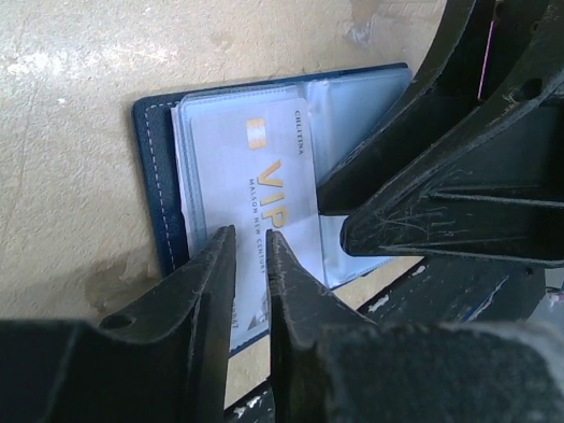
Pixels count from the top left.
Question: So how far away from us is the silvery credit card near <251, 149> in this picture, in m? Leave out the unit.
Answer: 0.159

